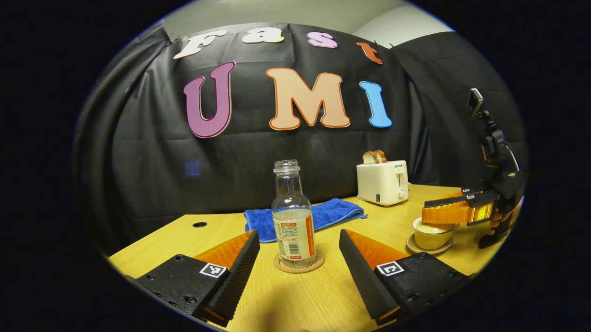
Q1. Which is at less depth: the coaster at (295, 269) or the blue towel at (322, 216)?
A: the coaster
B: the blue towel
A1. A: the coaster

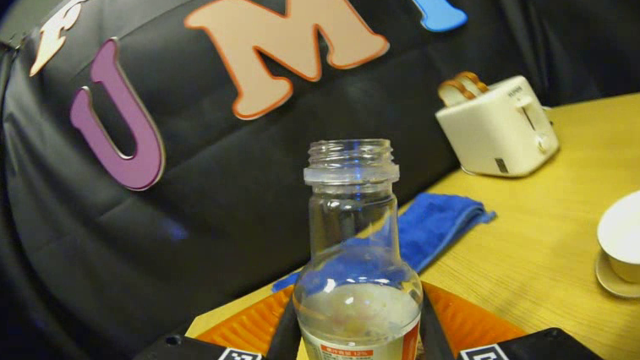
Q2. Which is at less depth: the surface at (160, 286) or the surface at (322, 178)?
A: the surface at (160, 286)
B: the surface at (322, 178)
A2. B: the surface at (322, 178)

